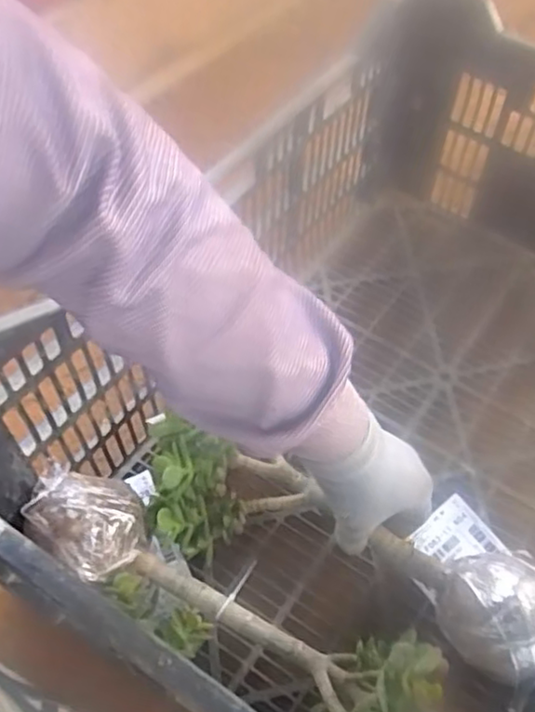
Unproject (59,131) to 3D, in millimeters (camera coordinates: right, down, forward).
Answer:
(-70, -76, 245)

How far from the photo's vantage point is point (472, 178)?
71.6cm

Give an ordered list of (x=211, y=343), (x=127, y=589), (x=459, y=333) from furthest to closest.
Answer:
(x=459, y=333) > (x=127, y=589) > (x=211, y=343)

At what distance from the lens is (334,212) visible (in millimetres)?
702

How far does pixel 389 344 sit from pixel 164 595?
1.044ft

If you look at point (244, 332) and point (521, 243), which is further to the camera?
point (521, 243)

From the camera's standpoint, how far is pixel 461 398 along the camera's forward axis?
608 millimetres

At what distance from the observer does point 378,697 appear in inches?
15.42

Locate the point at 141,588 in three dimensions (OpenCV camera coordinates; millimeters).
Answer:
(-84, 161, 451)

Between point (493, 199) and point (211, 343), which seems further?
point (493, 199)

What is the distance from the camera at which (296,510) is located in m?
0.49

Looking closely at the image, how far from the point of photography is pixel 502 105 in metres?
0.63

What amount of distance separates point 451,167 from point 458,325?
0.598 feet

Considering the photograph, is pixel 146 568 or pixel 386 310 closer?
pixel 146 568

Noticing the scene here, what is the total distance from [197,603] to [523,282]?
0.48 m

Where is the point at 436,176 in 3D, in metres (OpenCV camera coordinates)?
(0.190, -0.195, 0.734)

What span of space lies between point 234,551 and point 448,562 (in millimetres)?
160

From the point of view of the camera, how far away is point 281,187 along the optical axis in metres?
0.57

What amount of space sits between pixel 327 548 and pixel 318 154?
0.34 m

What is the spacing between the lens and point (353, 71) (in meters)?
0.56

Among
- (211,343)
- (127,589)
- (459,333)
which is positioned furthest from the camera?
(459,333)

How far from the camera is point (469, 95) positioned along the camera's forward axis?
642mm

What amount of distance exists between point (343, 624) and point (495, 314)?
359 mm
